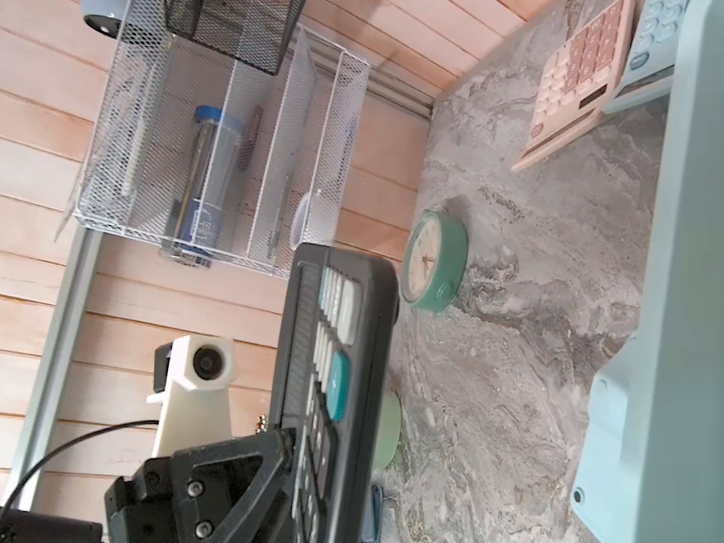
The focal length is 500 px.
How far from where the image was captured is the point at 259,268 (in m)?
0.791

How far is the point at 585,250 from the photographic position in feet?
1.385

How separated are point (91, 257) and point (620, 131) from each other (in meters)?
0.673

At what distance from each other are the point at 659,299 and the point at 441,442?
46.0cm

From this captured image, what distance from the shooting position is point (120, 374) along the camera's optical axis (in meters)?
0.770

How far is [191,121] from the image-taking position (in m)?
0.758

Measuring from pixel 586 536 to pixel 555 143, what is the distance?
31.1 centimetres

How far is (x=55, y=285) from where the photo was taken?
75.5 cm

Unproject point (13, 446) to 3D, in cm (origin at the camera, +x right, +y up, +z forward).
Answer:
(-43.2, -21.4, 73.3)

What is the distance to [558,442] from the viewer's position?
39.8cm

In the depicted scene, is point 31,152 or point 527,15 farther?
point 31,152

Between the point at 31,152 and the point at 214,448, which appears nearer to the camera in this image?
the point at 214,448

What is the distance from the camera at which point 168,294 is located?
79.6cm

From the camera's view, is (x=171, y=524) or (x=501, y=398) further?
(x=501, y=398)

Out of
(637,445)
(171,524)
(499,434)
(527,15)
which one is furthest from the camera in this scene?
(527,15)

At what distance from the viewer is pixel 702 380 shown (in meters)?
0.169

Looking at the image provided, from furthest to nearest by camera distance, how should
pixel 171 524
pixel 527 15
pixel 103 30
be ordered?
pixel 103 30 > pixel 527 15 > pixel 171 524

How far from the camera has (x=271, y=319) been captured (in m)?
0.836

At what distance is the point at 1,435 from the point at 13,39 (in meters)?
0.467

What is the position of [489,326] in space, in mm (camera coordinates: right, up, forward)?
(146, -59, 548)

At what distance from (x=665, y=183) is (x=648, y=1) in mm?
307

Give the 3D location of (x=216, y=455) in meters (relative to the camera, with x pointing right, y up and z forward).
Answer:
(-0.073, -0.090, 0.275)

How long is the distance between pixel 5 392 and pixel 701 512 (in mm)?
808
